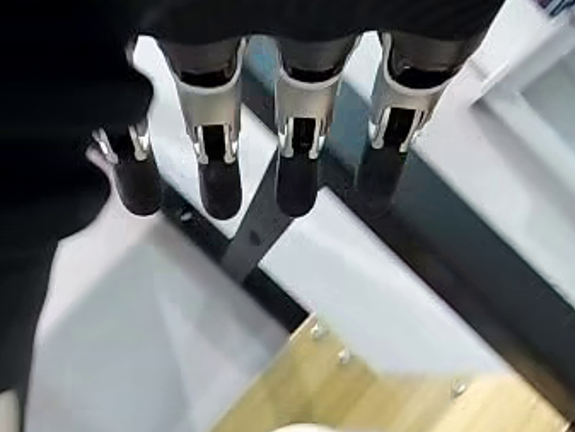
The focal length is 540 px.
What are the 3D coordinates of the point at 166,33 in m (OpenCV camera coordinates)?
(-0.017, -0.026, 0.081)

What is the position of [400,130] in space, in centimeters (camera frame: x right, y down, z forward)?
(3.0, -2.2, 15.0)

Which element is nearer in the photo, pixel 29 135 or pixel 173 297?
pixel 29 135

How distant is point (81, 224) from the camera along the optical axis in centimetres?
6.1

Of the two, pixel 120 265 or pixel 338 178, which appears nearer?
pixel 338 178

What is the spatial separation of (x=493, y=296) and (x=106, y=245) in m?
0.534

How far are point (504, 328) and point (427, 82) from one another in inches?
5.07

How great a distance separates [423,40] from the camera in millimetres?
99

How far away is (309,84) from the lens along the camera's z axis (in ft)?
0.464

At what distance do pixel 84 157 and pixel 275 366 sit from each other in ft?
1.682

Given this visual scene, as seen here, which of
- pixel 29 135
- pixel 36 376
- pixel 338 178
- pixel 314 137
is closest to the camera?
pixel 29 135

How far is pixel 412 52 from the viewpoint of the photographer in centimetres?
10.9

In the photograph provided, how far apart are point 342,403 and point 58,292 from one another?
0.357m

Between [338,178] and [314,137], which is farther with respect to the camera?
[338,178]

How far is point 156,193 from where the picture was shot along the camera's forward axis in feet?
0.562

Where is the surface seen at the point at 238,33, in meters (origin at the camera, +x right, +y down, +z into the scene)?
(-0.007, -0.026, 0.083)

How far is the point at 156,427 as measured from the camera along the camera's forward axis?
1.966 ft

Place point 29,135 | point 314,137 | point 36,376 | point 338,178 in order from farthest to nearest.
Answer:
point 36,376, point 338,178, point 314,137, point 29,135

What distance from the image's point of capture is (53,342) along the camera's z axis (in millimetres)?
600

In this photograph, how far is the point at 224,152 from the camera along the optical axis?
0.162m

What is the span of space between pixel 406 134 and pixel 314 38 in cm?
7.2

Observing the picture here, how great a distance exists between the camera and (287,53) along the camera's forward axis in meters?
0.130

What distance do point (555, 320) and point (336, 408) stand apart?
0.318m
